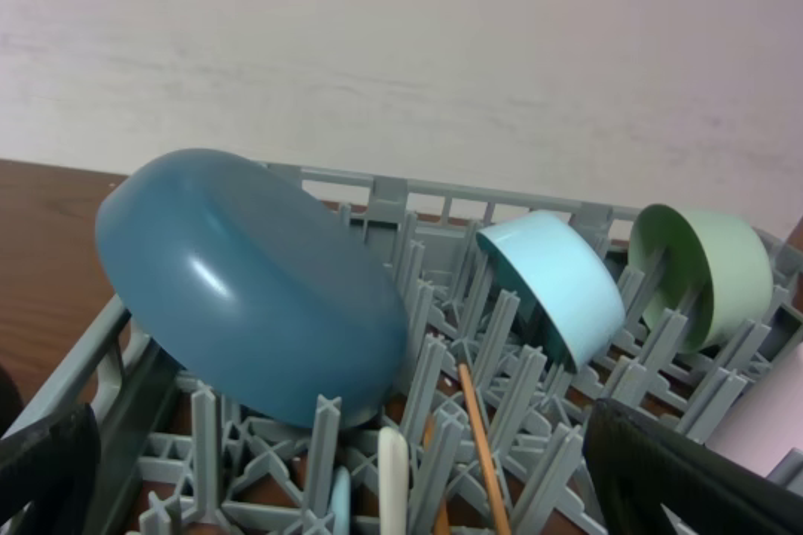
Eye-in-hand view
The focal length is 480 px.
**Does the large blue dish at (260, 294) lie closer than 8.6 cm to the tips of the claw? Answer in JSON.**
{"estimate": false}

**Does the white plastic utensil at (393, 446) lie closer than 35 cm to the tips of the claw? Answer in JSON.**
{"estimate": true}

